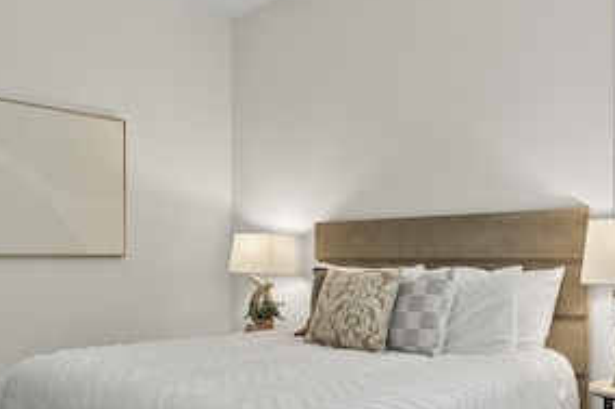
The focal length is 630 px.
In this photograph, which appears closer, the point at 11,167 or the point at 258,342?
the point at 258,342

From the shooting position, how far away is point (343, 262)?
3.91m

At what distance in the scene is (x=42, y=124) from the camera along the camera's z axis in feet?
11.9

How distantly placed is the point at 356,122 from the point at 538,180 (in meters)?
1.24

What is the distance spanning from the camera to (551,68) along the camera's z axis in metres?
3.17

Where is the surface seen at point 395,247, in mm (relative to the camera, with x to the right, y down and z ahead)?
(487, 257, 3624)

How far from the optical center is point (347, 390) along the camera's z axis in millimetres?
1896

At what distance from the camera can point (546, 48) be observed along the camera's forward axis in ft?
10.5

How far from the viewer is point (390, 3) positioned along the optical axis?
3.87m

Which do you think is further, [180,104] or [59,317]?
[180,104]

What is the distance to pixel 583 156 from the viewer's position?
3.02 metres

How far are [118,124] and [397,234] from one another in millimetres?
1911

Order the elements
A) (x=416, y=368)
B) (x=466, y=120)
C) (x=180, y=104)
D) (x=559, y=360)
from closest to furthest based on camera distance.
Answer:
(x=416, y=368)
(x=559, y=360)
(x=466, y=120)
(x=180, y=104)

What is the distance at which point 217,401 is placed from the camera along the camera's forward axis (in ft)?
5.42

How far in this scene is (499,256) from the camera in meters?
3.20

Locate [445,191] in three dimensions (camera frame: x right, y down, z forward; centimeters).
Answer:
(74, -6, 353)

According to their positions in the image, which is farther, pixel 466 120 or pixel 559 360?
pixel 466 120

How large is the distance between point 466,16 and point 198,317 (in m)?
2.61

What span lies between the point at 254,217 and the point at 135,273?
3.16 ft

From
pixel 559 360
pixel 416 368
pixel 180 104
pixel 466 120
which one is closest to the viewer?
pixel 416 368

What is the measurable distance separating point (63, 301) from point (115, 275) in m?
0.39

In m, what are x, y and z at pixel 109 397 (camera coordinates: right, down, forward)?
(-0.59, 0.57, 1.77)

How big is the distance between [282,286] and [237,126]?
1.29 m
